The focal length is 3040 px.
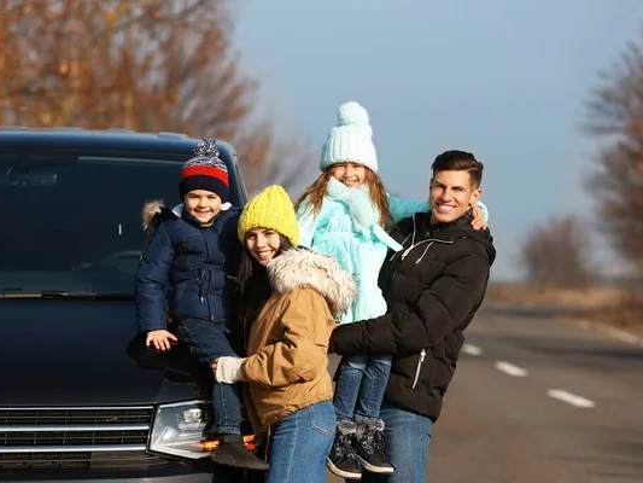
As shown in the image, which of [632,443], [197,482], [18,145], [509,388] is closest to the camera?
[197,482]

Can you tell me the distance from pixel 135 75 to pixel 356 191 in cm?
4724

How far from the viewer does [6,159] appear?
41.0 feet

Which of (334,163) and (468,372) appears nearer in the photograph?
(334,163)

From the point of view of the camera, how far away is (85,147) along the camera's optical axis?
12.6 metres

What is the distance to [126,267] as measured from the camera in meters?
11.7

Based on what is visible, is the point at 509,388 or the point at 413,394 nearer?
the point at 413,394

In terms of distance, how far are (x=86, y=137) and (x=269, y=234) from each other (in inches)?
125

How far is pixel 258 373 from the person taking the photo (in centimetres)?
959

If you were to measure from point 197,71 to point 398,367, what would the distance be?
2178 inches

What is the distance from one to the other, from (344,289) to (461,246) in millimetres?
819

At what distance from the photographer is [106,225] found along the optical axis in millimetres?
12088

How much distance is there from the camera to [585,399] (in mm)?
38464

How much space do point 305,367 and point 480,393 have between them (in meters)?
30.4

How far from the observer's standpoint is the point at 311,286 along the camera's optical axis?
9.73m

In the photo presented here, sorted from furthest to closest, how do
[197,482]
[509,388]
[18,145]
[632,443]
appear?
1. [509,388]
2. [632,443]
3. [18,145]
4. [197,482]

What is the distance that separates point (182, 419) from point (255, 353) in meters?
0.32

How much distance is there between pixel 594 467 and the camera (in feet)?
77.6

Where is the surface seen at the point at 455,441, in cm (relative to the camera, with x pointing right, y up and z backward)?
(121, -181, -2754)

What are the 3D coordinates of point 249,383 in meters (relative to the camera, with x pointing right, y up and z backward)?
(-0.24, -0.46, -9.88)

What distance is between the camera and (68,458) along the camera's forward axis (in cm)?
945

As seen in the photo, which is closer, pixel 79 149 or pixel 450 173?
pixel 450 173

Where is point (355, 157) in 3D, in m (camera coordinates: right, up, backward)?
(0.12, 0.30, -10.88)
